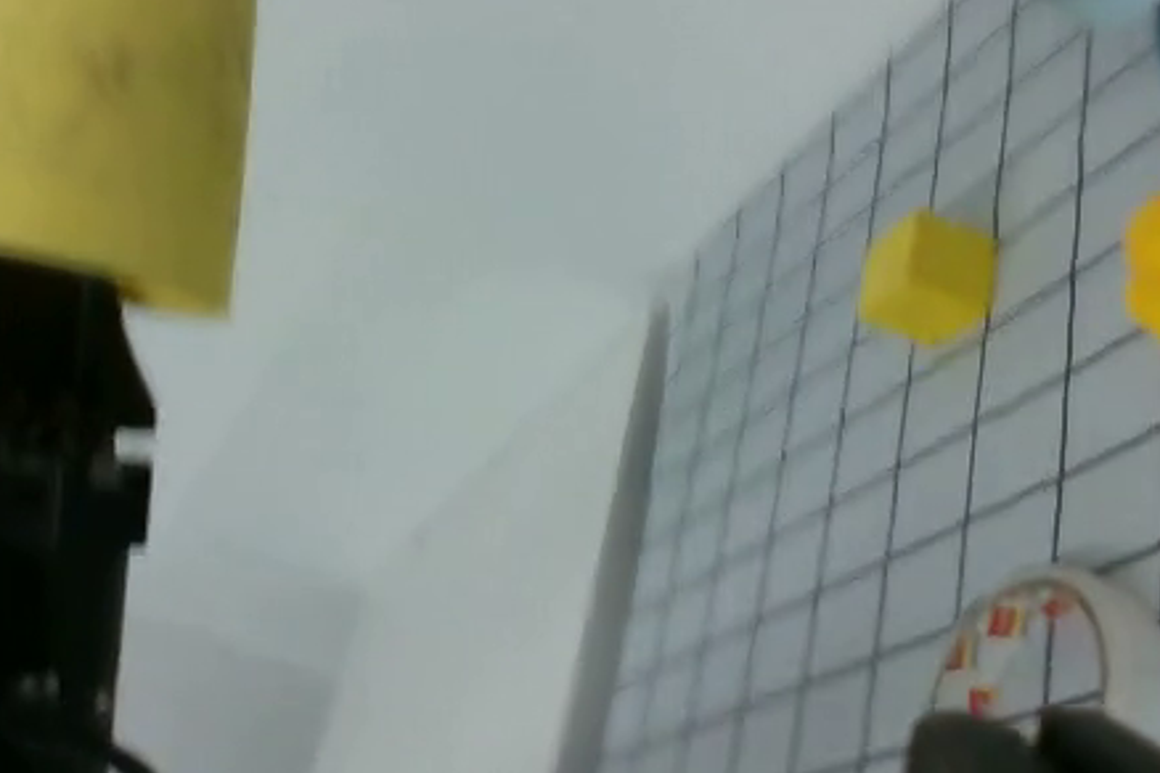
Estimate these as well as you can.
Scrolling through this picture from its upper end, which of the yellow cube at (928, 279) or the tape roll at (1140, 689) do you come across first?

the yellow cube

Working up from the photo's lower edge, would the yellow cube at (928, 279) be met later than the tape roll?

yes

